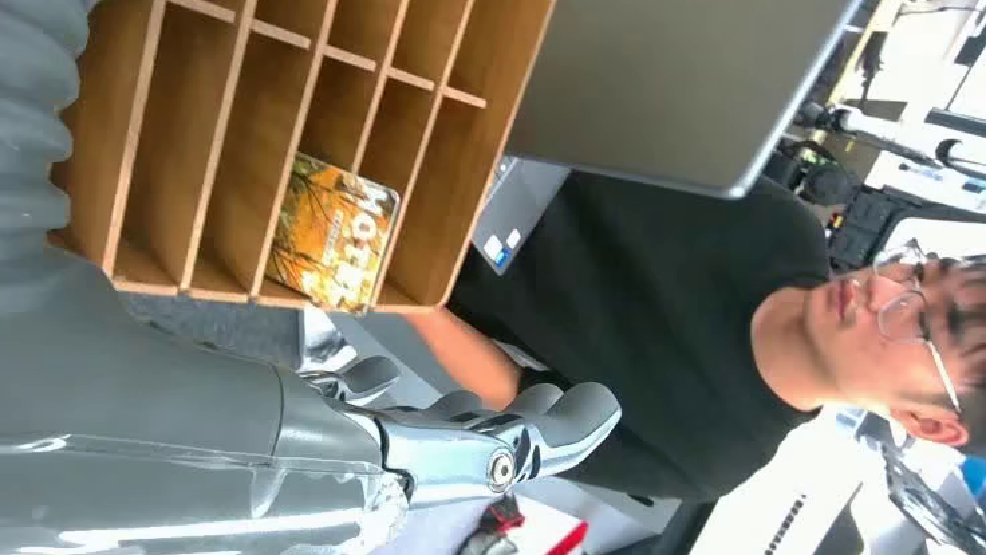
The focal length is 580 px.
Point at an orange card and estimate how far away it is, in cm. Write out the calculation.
Pixel: (330, 229)
Edge pixels: (311, 302), (350, 173)
Size in pixels = sqrt((350 - 311)^2 + (302 - 173)^2) = 135 px
Real size: about 5.5 cm
Depth = focal length * real size / size in pixels = 580 * 5.5 / 135 = 23.6 cm
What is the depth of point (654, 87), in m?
0.21
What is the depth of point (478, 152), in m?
0.25
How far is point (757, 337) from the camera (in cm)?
68.2
